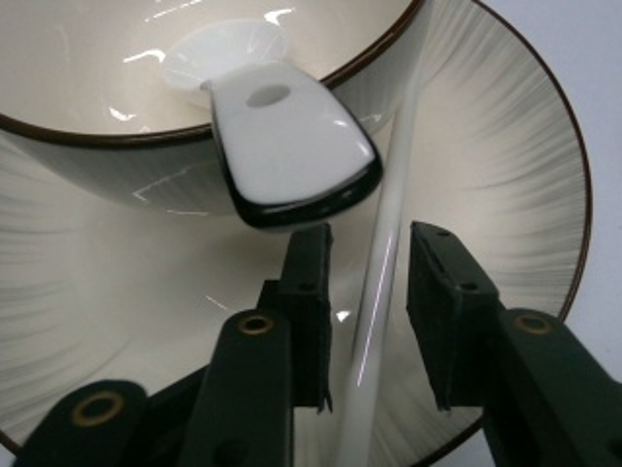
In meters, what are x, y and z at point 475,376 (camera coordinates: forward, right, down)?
(0.070, 0.028, 0.024)

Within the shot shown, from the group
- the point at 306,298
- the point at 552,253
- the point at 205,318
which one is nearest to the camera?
the point at 306,298

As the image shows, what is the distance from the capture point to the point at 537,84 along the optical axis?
0.123 m

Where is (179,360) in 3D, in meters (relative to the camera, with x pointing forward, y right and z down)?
(0.121, -0.037, 0.036)

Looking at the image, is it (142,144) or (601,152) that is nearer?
(142,144)

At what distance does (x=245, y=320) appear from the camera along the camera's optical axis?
68mm

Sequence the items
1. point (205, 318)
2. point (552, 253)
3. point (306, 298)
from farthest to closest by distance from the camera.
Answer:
point (205, 318), point (552, 253), point (306, 298)

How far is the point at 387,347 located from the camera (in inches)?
4.51

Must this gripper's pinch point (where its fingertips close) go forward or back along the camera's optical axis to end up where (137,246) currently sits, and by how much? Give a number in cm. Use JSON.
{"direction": "forward", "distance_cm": 2.5}

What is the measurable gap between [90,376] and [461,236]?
111 mm

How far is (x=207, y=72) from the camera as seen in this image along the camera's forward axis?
5.25 inches

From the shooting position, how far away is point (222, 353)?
2.38 inches

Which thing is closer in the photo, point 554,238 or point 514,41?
point 554,238

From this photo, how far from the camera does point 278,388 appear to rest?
54 mm

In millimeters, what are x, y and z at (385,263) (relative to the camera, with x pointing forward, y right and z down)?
(99, 18, 7)

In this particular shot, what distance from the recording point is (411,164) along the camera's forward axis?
141 mm

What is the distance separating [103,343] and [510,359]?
0.355ft

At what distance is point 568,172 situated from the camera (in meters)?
0.110

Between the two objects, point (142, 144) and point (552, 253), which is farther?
point (552, 253)

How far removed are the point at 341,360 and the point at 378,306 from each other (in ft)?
0.085

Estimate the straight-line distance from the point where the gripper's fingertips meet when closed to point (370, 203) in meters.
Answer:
0.028

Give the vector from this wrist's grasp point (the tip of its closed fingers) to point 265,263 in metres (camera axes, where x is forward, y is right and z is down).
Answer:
(0.018, -0.028, 0.002)

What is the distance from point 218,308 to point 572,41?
17.1cm

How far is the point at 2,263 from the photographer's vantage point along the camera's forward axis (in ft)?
0.410

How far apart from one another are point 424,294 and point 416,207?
5.8cm

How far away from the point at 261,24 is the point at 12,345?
11.8 centimetres

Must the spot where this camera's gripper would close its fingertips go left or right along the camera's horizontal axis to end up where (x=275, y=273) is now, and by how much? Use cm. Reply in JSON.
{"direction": "left", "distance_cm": 2.5}
